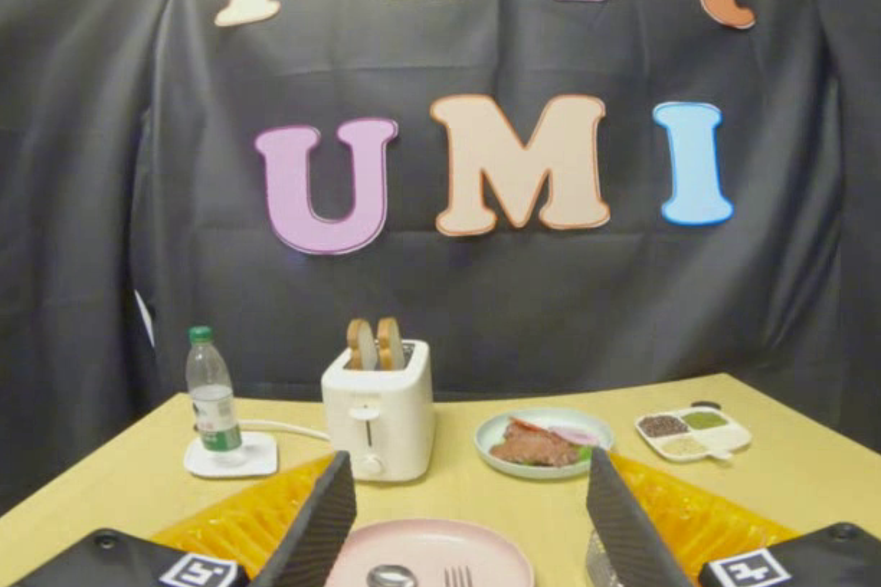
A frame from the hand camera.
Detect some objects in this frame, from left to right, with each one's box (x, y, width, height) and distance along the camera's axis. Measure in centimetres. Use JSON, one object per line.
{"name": "white tray", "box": [184, 430, 94, 49], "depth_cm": 60.4}
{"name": "plastic bottle", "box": [186, 325, 57, 140], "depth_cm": 53.1}
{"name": "colorful letter", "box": [255, 118, 142, 137], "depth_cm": 88.6}
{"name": "white toaster", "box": [321, 340, 115, 142], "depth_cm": 53.1}
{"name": "colorful letter", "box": [430, 95, 180, 141], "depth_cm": 90.9}
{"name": "round plate", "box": [474, 407, 141, 74], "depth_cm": 69.8}
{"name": "cooked steak", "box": [491, 417, 89, 51], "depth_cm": 61.2}
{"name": "white divided sauce dish", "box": [635, 406, 118, 56], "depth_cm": 60.8}
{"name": "colorful letter", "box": [652, 102, 82, 124], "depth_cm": 93.7}

